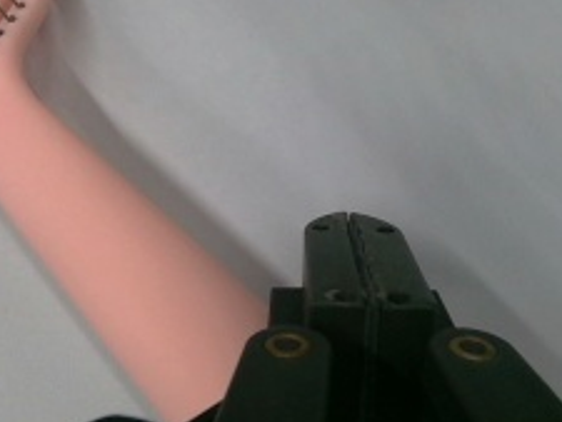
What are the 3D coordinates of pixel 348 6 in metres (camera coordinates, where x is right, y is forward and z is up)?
(0.018, 0.143, 0.054)

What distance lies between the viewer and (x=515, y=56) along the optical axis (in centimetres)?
13.5

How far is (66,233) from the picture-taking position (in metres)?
0.107

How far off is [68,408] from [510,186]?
113 mm

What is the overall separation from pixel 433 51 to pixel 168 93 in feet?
0.225

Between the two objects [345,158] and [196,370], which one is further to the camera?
[345,158]

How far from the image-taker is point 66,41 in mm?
149

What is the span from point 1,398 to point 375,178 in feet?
0.329

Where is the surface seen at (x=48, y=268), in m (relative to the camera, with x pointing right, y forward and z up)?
(-0.054, 0.128, -0.014)

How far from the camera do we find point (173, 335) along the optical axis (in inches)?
3.60

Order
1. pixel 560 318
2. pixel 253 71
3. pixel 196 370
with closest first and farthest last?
pixel 196 370
pixel 560 318
pixel 253 71

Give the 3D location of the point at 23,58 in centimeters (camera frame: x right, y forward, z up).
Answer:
(-7.0, 14.9, 4.1)

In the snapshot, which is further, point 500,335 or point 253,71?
point 253,71

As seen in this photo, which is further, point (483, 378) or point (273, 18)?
point (273, 18)

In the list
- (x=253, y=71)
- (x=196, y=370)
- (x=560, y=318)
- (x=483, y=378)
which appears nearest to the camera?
(x=483, y=378)

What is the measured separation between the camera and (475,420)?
56 millimetres

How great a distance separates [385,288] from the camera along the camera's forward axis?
0.252ft

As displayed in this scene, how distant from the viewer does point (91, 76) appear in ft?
0.476

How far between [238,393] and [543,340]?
8.3 cm

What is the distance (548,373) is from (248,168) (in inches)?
3.21

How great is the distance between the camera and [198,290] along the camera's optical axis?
0.304 ft

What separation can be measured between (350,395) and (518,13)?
0.112 metres

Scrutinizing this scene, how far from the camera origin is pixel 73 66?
0.480 ft
